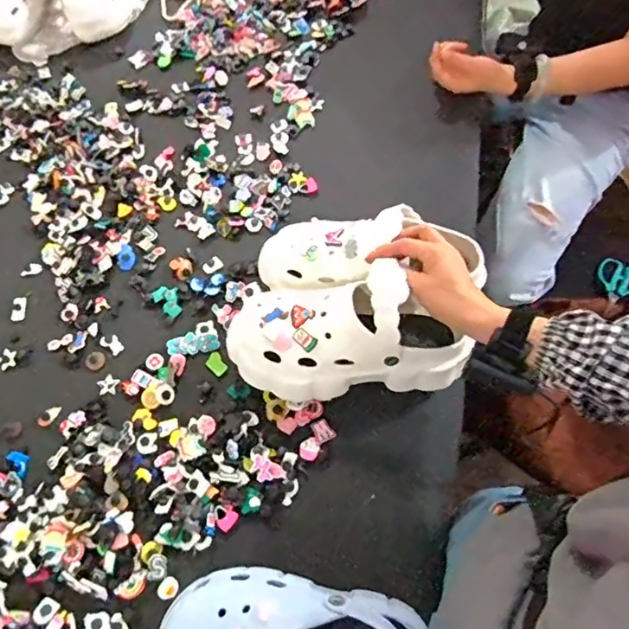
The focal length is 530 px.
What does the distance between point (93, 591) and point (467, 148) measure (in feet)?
2.711

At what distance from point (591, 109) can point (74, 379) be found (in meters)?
0.978

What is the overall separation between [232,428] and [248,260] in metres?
0.237

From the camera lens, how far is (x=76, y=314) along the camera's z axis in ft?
2.290

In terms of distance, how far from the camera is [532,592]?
0.386m

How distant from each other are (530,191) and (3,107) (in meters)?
0.938

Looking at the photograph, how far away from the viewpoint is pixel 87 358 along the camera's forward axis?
0.671m

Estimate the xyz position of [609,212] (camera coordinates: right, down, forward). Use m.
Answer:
(0.597, -0.205, 1.116)

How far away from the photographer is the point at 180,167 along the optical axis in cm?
81.1

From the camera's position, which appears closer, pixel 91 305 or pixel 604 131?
pixel 91 305

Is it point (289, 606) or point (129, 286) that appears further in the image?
point (129, 286)

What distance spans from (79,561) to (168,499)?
0.364 feet

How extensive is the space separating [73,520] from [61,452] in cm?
8.6

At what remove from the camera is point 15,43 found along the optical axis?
0.955 metres

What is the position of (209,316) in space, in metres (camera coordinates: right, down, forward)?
(-0.139, 0.003, 0.693)

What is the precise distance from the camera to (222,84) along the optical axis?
897 mm

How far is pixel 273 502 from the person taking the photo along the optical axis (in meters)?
0.576

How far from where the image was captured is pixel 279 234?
27.33 inches

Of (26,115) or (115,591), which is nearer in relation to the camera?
(115,591)

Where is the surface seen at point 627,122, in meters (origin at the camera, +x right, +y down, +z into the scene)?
(0.565, -0.346, 1.005)

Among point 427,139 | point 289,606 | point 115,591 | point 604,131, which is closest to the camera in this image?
point 289,606

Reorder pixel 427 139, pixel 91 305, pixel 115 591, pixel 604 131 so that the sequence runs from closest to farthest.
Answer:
pixel 115 591
pixel 91 305
pixel 427 139
pixel 604 131

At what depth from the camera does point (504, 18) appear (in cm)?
129.3
